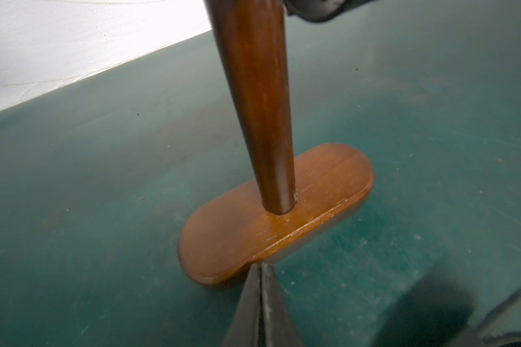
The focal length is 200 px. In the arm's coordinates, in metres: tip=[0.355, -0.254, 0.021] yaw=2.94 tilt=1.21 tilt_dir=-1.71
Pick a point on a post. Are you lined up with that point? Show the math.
Post: pixel (246, 16)
Spot straight below the gripper: (265, 283)
Offset right in the picture ~ 0.011 m (as if seen from straight overhead; perspective puts the point's pixel left of the landing spot)
Offset up in the picture ~ 0.030 m
Picture right, in the arm's axes = (cos(yaw), sin(yaw)) = (cos(2.94), sin(2.94)) = (-0.980, 0.200)
Picture up, in the arm's axes = (-sin(yaw), cos(yaw)) = (-0.200, -0.980)
Move = offset right * picture right + offset up * picture up = 0.011 * (-0.980, 0.200) + 0.030 * (-0.200, -0.980) = (-0.017, -0.027) m
New position = tip + move = (0.355, -0.254) + (-0.017, -0.027) = (0.338, -0.281) m
Length of the move = sqrt((-0.017)**2 + (-0.027)**2) = 0.032 m
Lined up (within 0.02 m)? 0.032 >= 0.02, so no
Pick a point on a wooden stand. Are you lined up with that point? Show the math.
Wooden stand: pixel (236, 232)
Spot straight below the gripper: (265, 283)
Offset right in the picture ~ -0.013 m
Offset up in the picture ~ 0.021 m
Picture right, in the arm's axes = (cos(yaw), sin(yaw)) = (cos(2.94), sin(2.94)) = (-0.980, 0.200)
Picture up, in the arm's axes = (-sin(yaw), cos(yaw)) = (-0.200, -0.980)
Move = offset right * picture right + offset up * picture up = -0.013 * (-0.980, 0.200) + 0.021 * (-0.200, -0.980) = (0.009, -0.023) m
New position = tip + move = (0.355, -0.254) + (0.009, -0.023) = (0.364, -0.277) m
Length of the move = sqrt(0.009**2 + (-0.023)**2) = 0.025 m
Lined up (within 0.02 m)? 0.025 >= 0.02, so no
